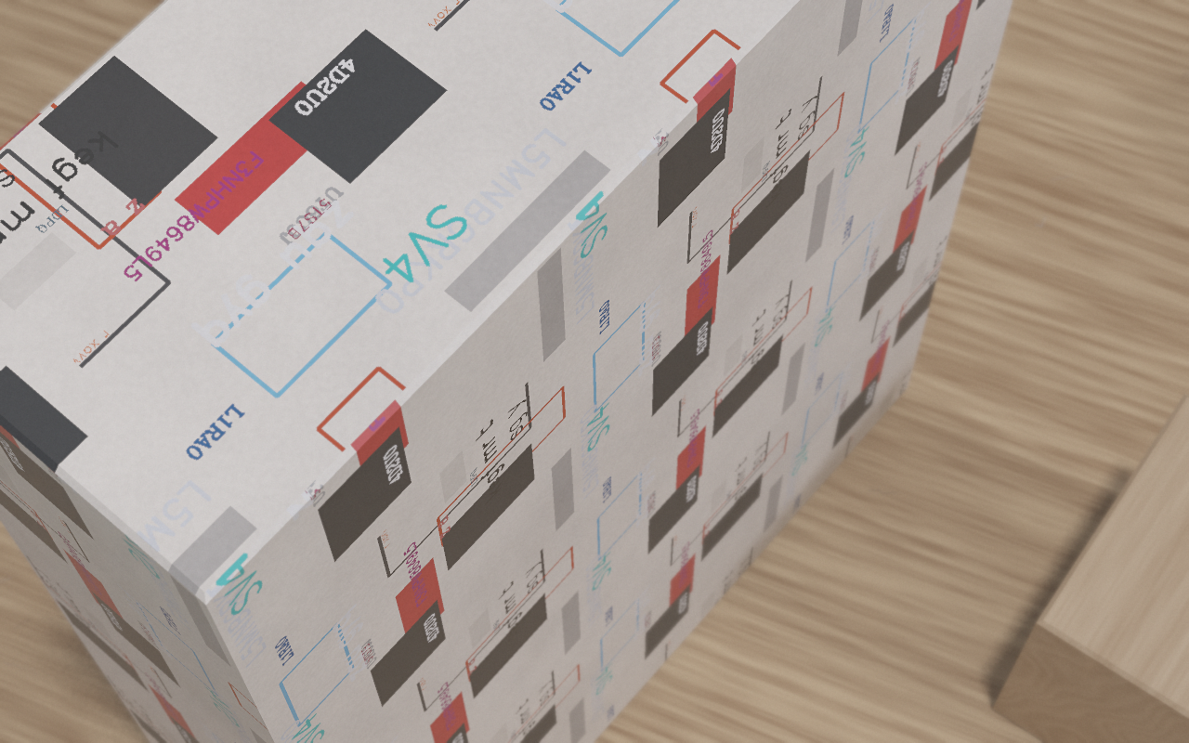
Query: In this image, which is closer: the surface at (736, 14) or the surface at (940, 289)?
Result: the surface at (736, 14)
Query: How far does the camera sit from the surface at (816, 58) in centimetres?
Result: 29.6 cm
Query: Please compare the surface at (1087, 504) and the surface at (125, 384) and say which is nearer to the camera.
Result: the surface at (125, 384)
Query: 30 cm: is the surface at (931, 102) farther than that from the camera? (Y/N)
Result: Y
